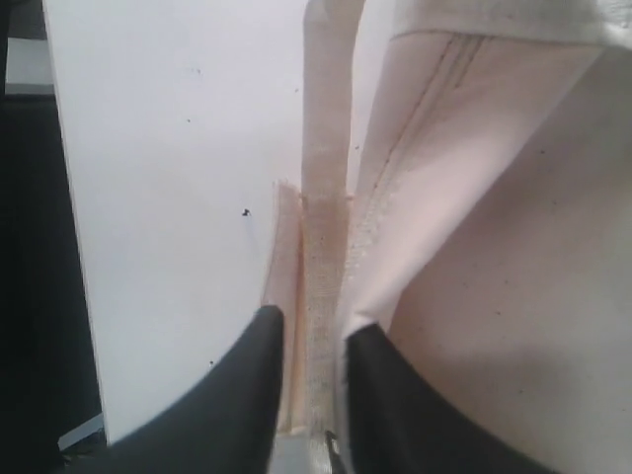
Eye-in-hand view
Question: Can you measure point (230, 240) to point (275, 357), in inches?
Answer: 5 in

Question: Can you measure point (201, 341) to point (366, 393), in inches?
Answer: 6 in

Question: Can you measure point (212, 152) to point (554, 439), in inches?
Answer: 7 in

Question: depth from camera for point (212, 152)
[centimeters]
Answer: 22 cm

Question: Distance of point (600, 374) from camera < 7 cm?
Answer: No

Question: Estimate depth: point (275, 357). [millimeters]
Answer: 107 mm

